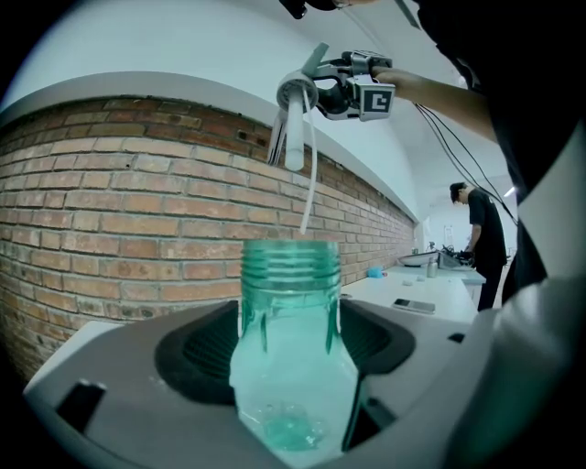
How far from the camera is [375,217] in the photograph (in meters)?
1.022

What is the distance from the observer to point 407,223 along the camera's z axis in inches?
70.64

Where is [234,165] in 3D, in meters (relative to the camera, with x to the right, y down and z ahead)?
(-0.190, -0.231, 0.415)

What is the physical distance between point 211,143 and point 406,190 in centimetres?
197.7

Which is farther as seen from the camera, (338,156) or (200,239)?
(338,156)

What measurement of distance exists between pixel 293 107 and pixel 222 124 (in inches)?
15.30

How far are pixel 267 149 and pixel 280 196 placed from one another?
197 mm

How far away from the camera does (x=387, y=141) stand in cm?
112.3

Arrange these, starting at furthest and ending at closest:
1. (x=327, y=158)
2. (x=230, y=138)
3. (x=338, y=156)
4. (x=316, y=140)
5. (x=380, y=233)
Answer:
(x=380, y=233) > (x=327, y=158) > (x=338, y=156) > (x=316, y=140) > (x=230, y=138)

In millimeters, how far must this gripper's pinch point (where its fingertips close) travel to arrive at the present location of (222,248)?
346

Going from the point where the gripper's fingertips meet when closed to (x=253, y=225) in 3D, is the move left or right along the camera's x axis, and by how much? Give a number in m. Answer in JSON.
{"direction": "left", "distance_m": 0.135}

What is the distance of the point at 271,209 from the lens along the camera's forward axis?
0.487 meters

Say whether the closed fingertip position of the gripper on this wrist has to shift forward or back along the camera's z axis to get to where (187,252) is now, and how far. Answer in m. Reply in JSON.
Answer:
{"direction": "forward", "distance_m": 0.214}

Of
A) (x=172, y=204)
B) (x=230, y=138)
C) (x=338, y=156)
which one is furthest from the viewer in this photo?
(x=338, y=156)

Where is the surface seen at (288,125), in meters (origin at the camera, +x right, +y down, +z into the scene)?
(-0.004, -0.148, 0.160)

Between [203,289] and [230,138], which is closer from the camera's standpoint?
[203,289]

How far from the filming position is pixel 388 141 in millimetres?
1153

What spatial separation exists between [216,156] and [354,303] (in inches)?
20.03

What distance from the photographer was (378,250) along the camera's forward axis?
1022 mm

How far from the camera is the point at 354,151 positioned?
0.615 meters

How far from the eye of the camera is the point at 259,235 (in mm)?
455

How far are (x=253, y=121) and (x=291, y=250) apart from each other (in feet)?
2.040

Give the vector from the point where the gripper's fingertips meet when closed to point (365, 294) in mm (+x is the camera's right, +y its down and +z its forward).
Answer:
(344, 234, 473)

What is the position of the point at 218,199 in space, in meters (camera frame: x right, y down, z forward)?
(-0.222, -0.106, 0.383)

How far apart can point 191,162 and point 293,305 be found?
0.478m

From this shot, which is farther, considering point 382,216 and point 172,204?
point 382,216

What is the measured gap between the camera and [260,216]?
0.461 metres
